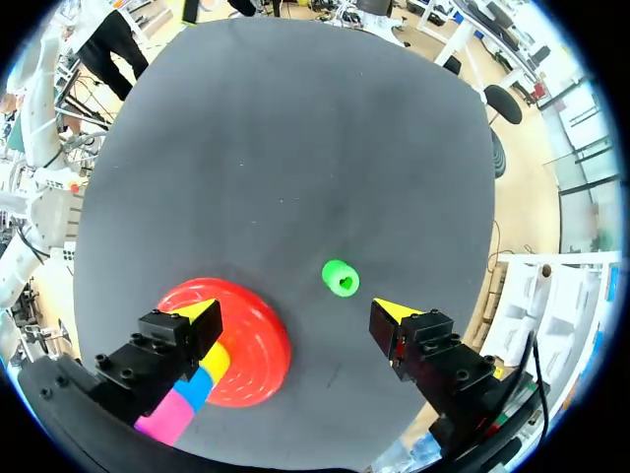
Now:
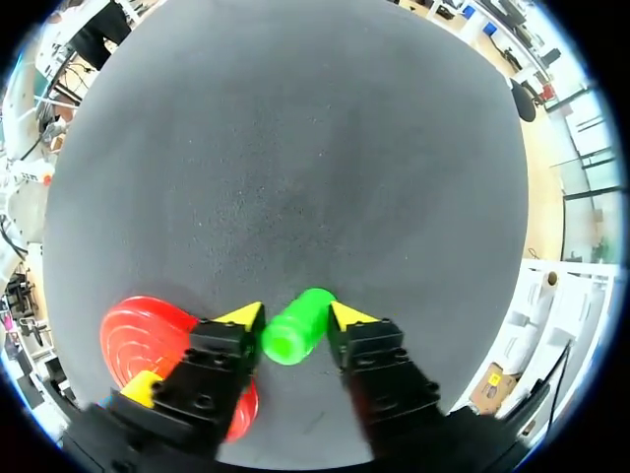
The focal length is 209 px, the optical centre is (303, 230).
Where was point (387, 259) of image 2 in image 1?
[378, 242]
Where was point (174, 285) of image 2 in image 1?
[232, 267]
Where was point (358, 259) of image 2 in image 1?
[360, 242]
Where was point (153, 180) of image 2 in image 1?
[211, 192]
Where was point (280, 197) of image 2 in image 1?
[309, 204]
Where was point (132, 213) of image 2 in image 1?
[192, 216]
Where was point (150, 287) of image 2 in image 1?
[209, 271]
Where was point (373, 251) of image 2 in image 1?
[369, 237]
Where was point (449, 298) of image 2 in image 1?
[425, 270]
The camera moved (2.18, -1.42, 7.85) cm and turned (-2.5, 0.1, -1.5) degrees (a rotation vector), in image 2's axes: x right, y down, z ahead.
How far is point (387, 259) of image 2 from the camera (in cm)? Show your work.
Match in image 1: (378, 242)
Lens distortion: small
Without the rotation = (378, 242) rotated by (2.5, -0.1, 1.5) degrees = (377, 235)
Parallax in y = 235 - 259 = -24 px
Pixels from centre = 235 - 230 = 5 px
Depth = (focal length × move down - pixels from centre × move ahead) / parallax = (209 × (-1.42) - 5 × 7.85) / (-24) = (-296.78 - 39.25) / (-24) = -336.03 / (-24) = 14.0 cm
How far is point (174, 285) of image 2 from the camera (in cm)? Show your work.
Match in image 1: (232, 267)
Lens distortion: too large to triangulate
Estimated depth ≈ 13.5 cm
